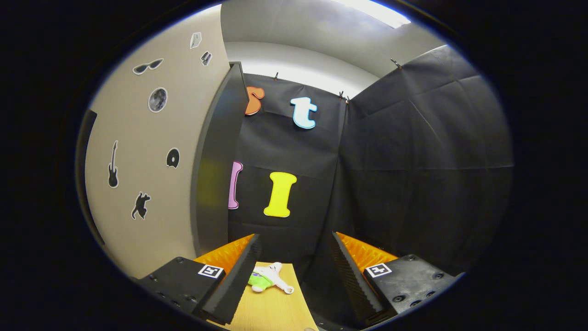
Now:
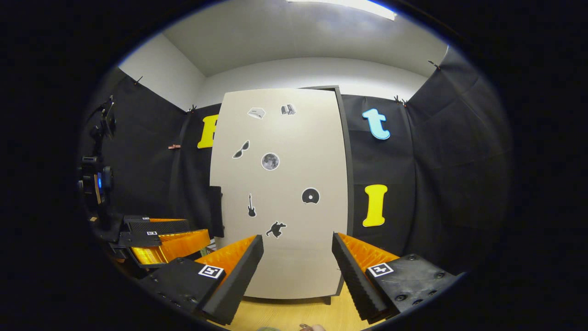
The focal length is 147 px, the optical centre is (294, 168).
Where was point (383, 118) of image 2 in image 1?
[314, 108]
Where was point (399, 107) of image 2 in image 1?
[340, 102]
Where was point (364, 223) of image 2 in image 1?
[266, 211]
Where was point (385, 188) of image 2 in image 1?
[294, 179]
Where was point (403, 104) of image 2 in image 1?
[345, 101]
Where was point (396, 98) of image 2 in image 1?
[340, 94]
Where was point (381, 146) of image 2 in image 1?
[301, 135]
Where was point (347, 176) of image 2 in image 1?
[199, 145]
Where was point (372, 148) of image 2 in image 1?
[291, 135]
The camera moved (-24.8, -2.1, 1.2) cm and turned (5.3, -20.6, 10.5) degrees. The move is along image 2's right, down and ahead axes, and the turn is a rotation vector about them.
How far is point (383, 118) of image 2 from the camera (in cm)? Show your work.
In image 1: (314, 108)
Lens distortion: too large to triangulate
Estimated depth: about 85.2 cm
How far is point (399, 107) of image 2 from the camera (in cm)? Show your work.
In image 1: (340, 102)
Lens distortion: too large to triangulate
Estimated depth: about 85.6 cm
